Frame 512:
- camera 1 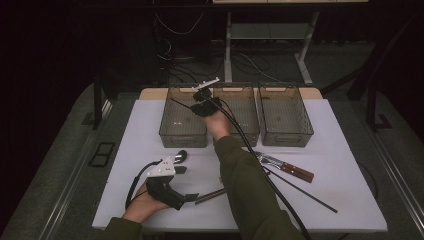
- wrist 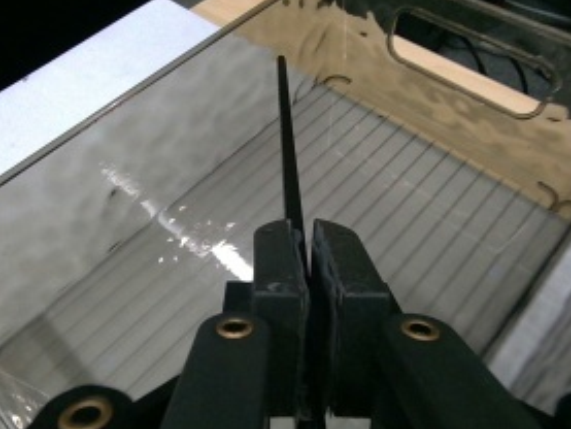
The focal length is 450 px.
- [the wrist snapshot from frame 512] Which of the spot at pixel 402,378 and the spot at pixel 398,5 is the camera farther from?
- The spot at pixel 398,5
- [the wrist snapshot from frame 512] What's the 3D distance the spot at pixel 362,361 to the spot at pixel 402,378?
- 1.4 cm
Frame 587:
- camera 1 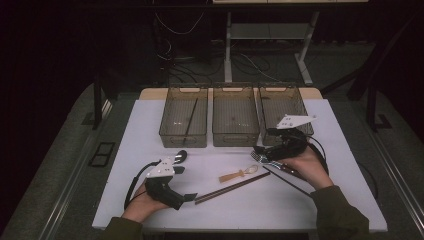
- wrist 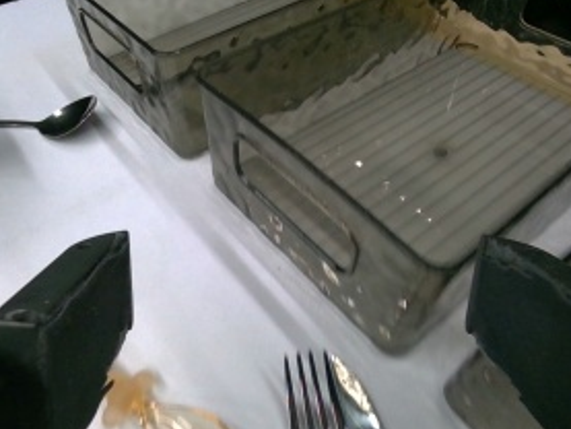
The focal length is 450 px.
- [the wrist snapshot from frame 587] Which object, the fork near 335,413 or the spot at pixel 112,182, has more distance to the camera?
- The spot at pixel 112,182
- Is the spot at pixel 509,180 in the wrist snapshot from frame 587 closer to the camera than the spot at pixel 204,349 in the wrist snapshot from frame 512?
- Nope
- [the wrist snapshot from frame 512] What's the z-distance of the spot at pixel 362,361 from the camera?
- 7.5 cm
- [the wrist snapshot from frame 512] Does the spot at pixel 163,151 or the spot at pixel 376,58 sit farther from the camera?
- The spot at pixel 376,58
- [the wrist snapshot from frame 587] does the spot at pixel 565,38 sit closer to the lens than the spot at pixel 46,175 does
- Nope
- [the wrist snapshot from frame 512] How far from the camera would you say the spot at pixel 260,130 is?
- 26.2 cm
